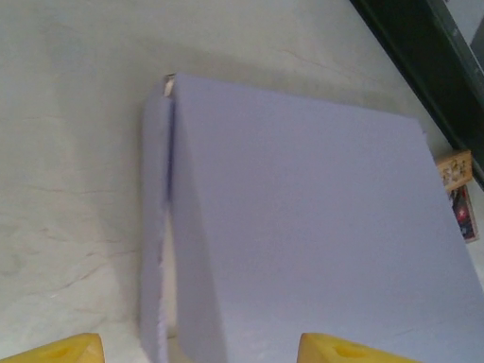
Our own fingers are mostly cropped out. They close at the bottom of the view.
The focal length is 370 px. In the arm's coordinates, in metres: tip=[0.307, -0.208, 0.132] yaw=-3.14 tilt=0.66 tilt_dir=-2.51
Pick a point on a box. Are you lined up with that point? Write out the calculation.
Box: pixel (307, 240)
Going straight down, the gripper lands at: (83, 267)
Offset right in the picture ~ 0.085 m
Offset up in the picture ~ 0.016 m
Picture right, in the arm's axes = (cos(yaw), sin(yaw)) = (cos(-3.14), sin(-3.14)) = (-1.000, -0.002)
Picture up, in the arm's axes = (-sin(yaw), cos(yaw)) = (0.002, -1.000)
Move = offset right * picture right + offset up * picture up = 0.085 * (-1.000, -0.002) + 0.016 * (0.002, -1.000) = (-0.085, -0.016) m
Goal = tip + move = (0.307, -0.208) + (-0.085, -0.016) = (0.222, -0.224) m
Distance to move = sqrt((-0.085)**2 + (-0.016)**2) = 0.086 m
Lined up (within 0.02 m)? 0.086 >= 0.02, so no
